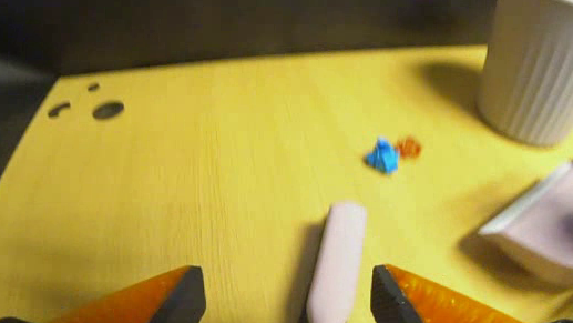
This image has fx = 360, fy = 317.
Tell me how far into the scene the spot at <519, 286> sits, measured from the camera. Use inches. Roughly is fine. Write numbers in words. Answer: Eleven inches
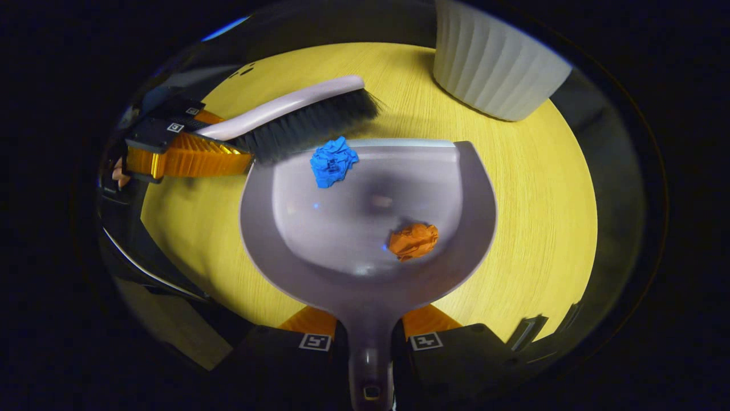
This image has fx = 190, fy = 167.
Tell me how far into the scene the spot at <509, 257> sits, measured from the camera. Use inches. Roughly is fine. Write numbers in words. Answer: Six inches
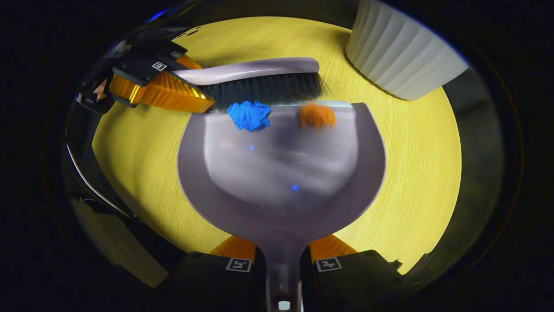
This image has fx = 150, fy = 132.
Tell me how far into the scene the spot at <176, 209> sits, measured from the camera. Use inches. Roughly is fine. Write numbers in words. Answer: Six inches
